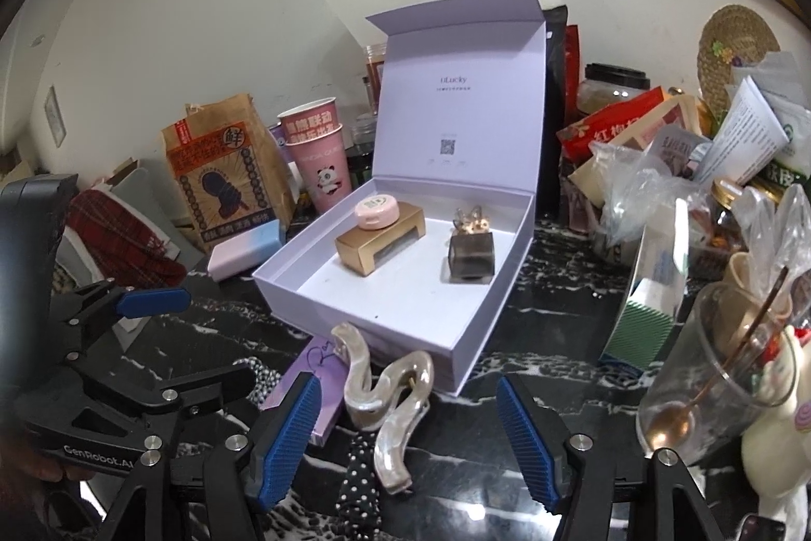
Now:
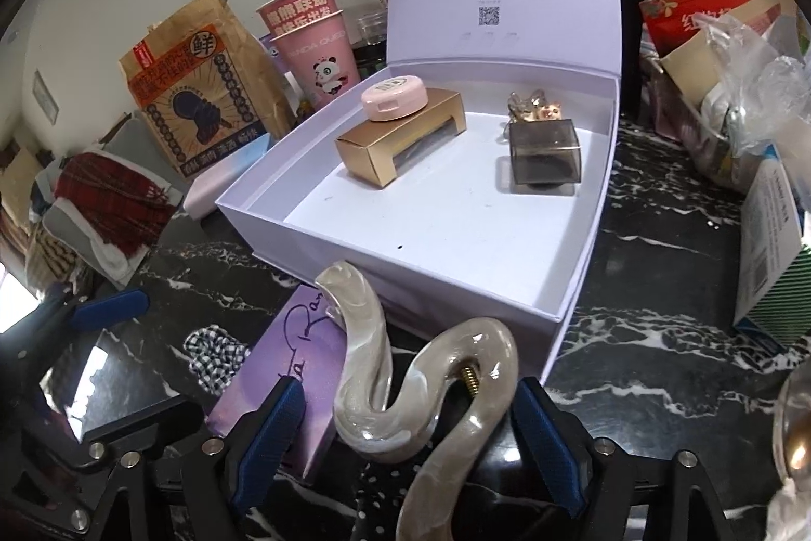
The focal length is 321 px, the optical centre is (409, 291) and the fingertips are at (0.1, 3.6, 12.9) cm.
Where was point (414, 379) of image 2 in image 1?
[383, 379]
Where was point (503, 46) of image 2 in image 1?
[455, 171]
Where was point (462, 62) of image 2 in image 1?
[426, 182]
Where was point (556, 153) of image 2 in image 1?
[481, 256]
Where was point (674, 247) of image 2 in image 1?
[559, 314]
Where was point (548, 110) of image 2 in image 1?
[480, 223]
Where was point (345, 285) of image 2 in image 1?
[348, 334]
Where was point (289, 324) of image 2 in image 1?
[310, 357]
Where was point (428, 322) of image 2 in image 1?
[392, 358]
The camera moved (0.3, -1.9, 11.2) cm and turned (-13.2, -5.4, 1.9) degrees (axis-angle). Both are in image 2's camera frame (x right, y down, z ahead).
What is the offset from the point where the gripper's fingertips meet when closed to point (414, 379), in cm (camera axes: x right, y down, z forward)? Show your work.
Match in image 1: (383, 379)
Lens distortion: small
With the camera's turn undone = (383, 379) rotated by (13.2, 5.4, -1.9) degrees = (415, 303)
Shift in y = 303 - 379 = -76 px
Pixels from centre = 303 - 291 = 12 px
Depth = (focal length · move down - pixels from centre · move ahead) / shift = (321 · (-1.9) - 12 · 11.2) / (-76) = (-609.9 - 134.4) / (-76) = -744.3 / (-76) = 9.8 cm
Right of the camera = (x - centre x) · depth / focal length = (414 - 409) · 9.8 / 321 = 0.2 cm
Down from the camera = (y - centre y) · depth / focal length = (379 - 291) · 9.8 / 321 = 2.7 cm
Offset = (right, down, depth) - fingertips = (0.2, 2.7, 9.8) - (0.1, 3.6, 12.9) = (0.1, -0.9, -3.1) cm
Is that point where the fingertips would close? maybe
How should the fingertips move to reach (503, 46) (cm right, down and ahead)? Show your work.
Match in image 1: (455, 171)
Lens distortion: too large to triangulate
Estimated depth ≈ 20.1 cm
Right of the camera ≈ 7.8 cm
Down from the camera ≈ -20.5 cm
Offset = (right, down, depth) - fingertips = (7.8, -20.5, 20.1) - (0.1, 3.6, 12.9) = (7.7, -24.1, 7.2) cm
Is that point where the fingertips would close? no
